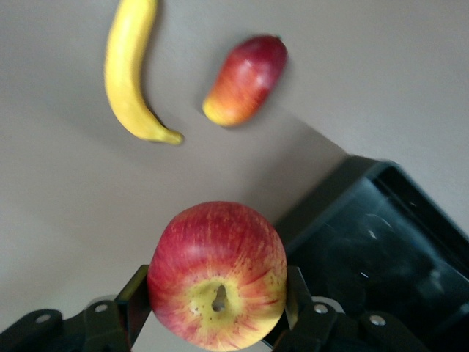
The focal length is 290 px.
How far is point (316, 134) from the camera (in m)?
0.387
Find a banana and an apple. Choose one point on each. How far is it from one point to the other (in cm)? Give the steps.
Banana: at (134, 18), depth ~ 32.4 cm
Apple: at (217, 276), depth ~ 13.0 cm
Difference across the image ~ 25.4 cm
Depth difference = 32.4 - 13.0 = 19.4 cm
Distance = sqrt(difference across the image**2 + depth difference**2) = sqrt(25.4**2 + 19.4**2) = 32.0 cm
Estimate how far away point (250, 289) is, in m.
0.130
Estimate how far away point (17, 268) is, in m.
0.462
